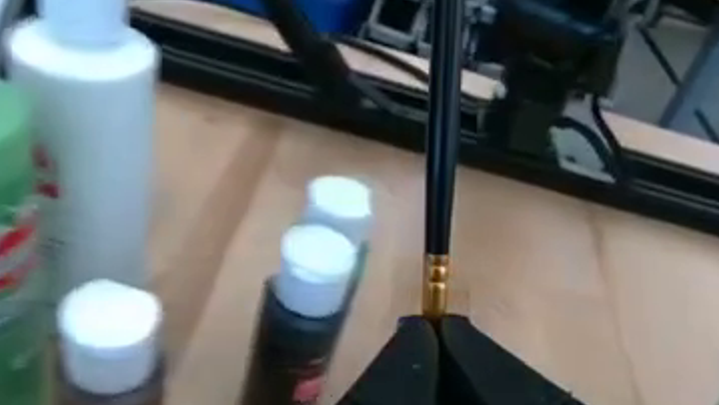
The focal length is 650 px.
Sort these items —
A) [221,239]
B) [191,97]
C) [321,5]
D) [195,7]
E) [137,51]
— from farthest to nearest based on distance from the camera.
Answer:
1. [321,5]
2. [195,7]
3. [191,97]
4. [221,239]
5. [137,51]

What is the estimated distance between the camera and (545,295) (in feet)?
1.296

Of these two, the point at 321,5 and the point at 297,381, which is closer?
the point at 297,381

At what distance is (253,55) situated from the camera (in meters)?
0.511

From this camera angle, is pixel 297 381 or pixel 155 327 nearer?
pixel 155 327

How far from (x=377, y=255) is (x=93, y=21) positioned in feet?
0.717

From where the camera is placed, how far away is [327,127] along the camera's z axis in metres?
0.491

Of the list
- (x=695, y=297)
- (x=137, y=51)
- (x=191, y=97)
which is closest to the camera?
(x=137, y=51)

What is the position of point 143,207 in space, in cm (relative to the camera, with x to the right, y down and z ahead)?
(-8.8, 0.2, 26.5)

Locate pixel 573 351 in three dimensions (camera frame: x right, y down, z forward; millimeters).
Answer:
(121, 84, 361)

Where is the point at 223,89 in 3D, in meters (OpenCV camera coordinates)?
(-0.100, -0.083, 0.485)

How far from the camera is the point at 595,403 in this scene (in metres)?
0.334

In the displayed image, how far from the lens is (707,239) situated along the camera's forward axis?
498mm

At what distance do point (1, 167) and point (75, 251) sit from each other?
0.076m

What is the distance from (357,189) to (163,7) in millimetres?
396

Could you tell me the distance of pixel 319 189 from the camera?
0.836 feet

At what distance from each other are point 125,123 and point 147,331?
0.272 feet

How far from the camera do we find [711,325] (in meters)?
0.411

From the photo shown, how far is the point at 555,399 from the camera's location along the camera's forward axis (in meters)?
0.072

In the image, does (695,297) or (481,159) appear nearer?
(695,297)

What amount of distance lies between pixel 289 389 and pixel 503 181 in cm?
29.4

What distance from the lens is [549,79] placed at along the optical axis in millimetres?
461

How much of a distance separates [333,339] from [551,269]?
0.225 m
